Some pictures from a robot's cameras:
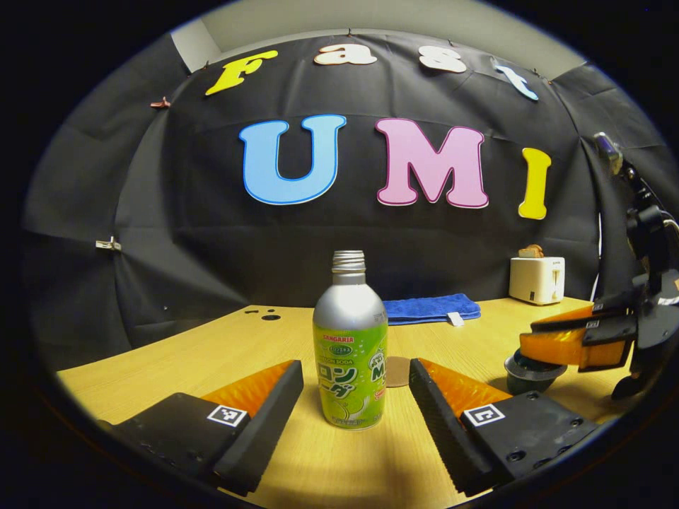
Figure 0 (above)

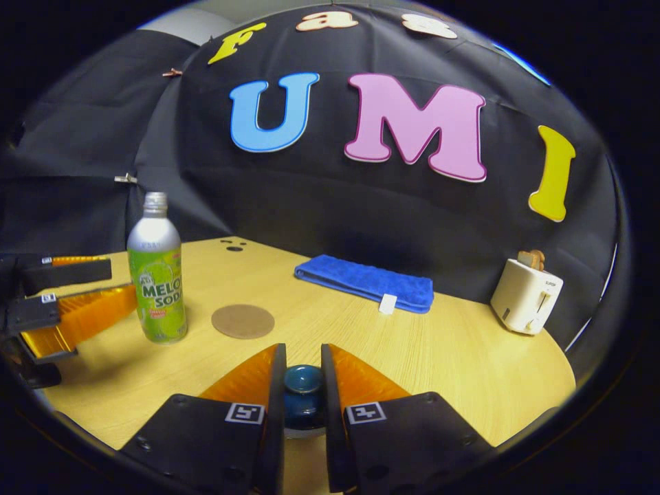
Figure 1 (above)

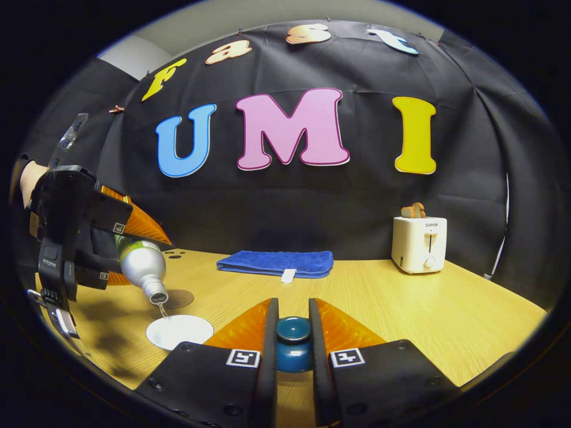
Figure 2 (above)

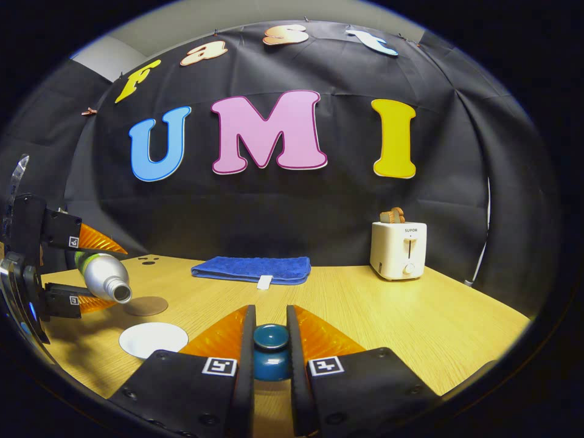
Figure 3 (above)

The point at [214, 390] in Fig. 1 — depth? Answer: about 0.071 m
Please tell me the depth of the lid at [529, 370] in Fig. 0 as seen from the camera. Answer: about 0.130 m
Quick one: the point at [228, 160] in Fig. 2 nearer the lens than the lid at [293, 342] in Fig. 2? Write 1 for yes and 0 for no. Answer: 0
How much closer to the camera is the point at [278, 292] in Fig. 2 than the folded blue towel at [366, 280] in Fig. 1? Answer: 0.167 m
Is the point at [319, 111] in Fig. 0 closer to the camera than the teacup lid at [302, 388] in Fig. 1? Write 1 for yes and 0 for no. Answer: 0
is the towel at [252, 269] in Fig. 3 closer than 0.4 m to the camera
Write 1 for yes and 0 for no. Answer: 0
